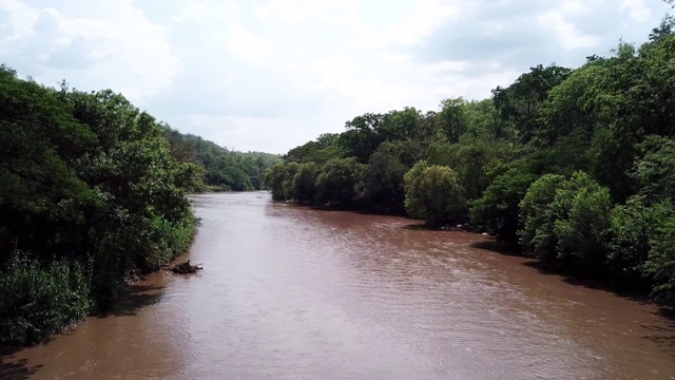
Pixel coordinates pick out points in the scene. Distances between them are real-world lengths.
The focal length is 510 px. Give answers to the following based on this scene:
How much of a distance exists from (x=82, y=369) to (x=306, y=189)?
65.7m

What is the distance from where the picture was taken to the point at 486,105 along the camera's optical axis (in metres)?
79.8

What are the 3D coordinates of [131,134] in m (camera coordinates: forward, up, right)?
(21.64, 2.36, -8.77)

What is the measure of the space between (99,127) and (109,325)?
744 cm

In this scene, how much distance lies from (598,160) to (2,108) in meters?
25.9

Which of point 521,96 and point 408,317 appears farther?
point 521,96

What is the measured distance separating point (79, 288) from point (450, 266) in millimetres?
18014

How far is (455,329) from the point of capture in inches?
642

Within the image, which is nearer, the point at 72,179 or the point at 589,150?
the point at 72,179

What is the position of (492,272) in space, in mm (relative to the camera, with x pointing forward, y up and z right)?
(25562, -4161, 7765)

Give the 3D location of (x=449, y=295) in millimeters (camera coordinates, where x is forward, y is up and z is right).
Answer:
(20844, -4301, 4603)

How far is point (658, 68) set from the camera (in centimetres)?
2334

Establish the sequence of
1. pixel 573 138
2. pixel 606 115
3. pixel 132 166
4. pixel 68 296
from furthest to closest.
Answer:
pixel 573 138 > pixel 606 115 > pixel 132 166 > pixel 68 296

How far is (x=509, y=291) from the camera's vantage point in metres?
21.6

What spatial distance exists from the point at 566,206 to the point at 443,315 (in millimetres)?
10584

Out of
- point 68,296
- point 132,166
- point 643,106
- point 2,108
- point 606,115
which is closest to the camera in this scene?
point 2,108

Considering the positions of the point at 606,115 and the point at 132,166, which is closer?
the point at 132,166

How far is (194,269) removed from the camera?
23.8 meters

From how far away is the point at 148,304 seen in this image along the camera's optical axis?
18156mm

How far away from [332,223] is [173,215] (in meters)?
31.0

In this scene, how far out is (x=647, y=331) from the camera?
1623 cm

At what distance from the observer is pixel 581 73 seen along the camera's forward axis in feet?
148

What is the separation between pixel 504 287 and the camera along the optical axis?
22359 mm
